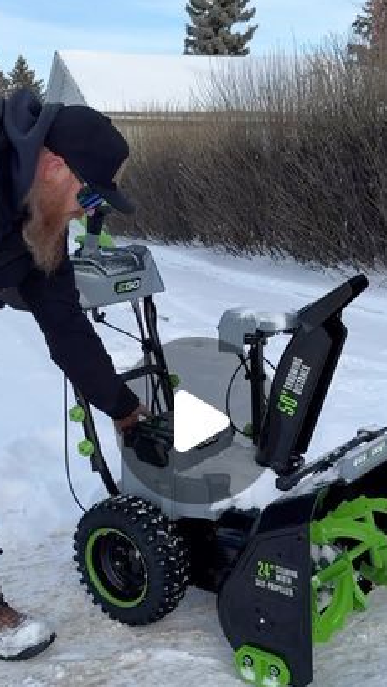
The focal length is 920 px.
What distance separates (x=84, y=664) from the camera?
2.71m

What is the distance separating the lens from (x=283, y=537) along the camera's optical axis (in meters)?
2.38

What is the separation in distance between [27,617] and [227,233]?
12.7 metres

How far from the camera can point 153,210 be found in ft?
62.8

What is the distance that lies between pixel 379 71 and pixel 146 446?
9.04 meters

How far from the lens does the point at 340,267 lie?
11897mm

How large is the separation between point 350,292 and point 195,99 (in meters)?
16.7

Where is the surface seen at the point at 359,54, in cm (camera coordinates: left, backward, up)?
(-210, -1192, 364)

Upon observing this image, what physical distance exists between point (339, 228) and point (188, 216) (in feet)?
19.8

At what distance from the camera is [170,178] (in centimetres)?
1824

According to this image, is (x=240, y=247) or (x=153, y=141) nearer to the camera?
(x=240, y=247)

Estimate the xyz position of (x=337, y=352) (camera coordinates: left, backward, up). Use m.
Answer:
(-0.41, -2.62, -0.03)

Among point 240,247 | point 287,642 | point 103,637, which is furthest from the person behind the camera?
point 240,247

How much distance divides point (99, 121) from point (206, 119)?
13.8 m

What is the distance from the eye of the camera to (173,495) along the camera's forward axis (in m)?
2.89

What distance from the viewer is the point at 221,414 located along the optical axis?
290cm

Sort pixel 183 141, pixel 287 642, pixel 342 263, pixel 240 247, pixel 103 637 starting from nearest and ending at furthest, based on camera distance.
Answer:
pixel 287 642 < pixel 103 637 < pixel 342 263 < pixel 240 247 < pixel 183 141

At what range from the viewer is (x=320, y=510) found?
265 cm

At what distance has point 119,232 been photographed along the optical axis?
22295mm

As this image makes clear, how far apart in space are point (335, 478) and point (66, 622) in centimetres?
110

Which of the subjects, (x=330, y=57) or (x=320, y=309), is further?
(x=330, y=57)

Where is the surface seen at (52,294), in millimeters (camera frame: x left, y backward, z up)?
(444, -2920, 155)

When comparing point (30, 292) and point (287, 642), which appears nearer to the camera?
point (287, 642)
